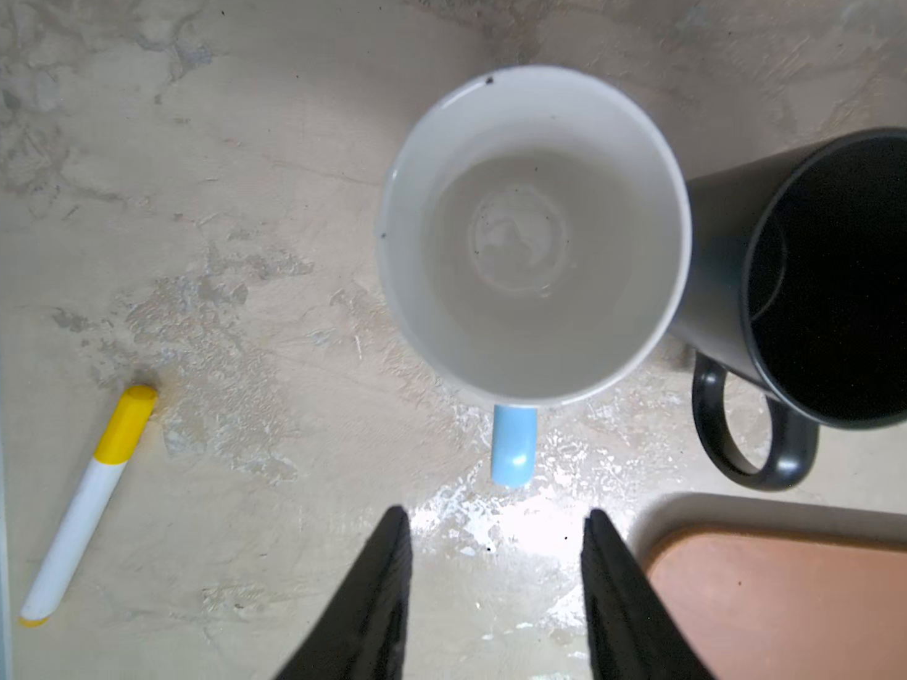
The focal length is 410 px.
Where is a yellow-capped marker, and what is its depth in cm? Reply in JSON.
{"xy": [88, 503], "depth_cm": 21.3}
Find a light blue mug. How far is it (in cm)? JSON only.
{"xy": [534, 234], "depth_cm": 20.3}
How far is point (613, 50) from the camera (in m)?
0.200
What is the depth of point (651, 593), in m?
0.068
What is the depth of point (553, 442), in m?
0.225
